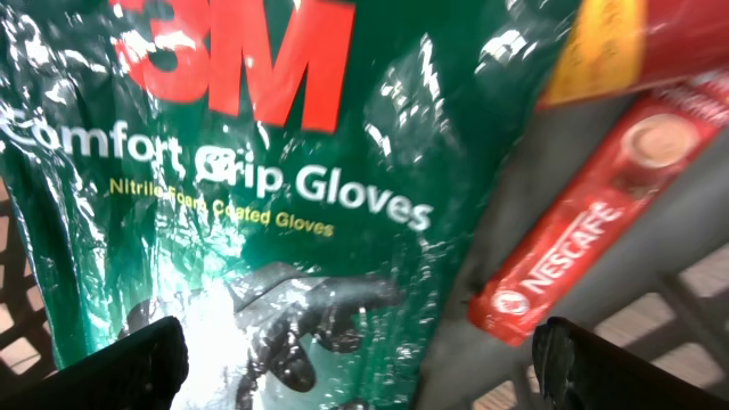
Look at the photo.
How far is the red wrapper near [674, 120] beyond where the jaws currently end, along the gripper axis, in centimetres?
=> Roughly 5 cm.
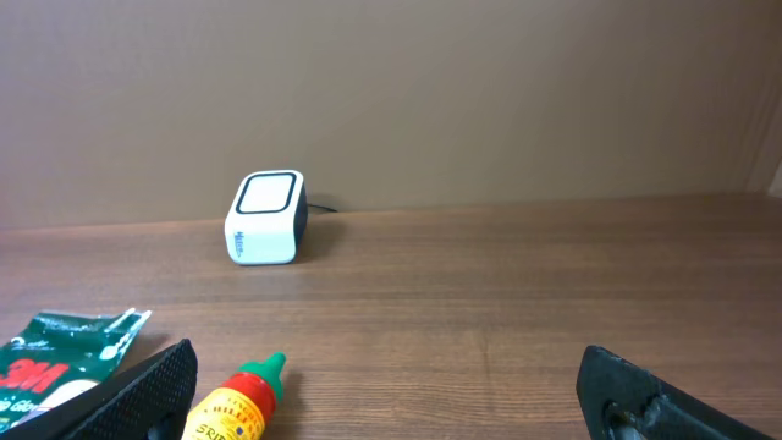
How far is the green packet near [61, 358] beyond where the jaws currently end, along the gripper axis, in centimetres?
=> Roughly 19 cm.
